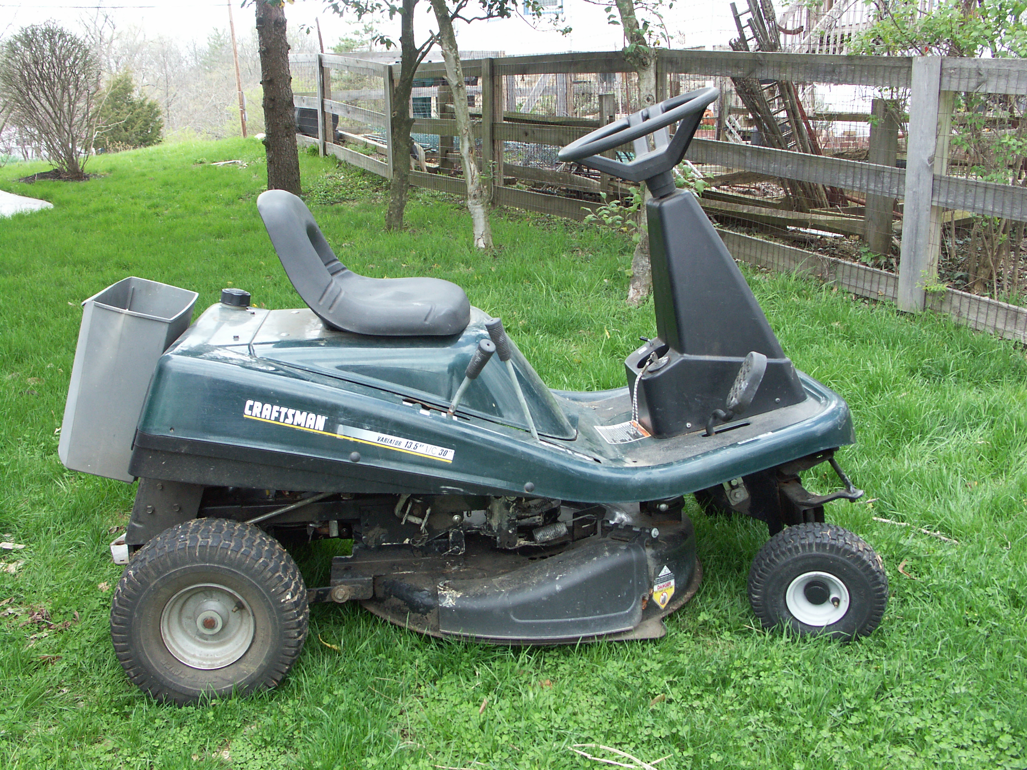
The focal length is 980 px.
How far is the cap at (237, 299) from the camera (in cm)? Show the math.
Opposite edges: (220, 295), (250, 299)
Real size ≈ 6.3 cm
Apparent size = √((250 - 220)² + (299 - 295)²) = 30 px
Depth = focal length · real size / apparent size = 980 · 6.3 / 30 = 205.8 cm
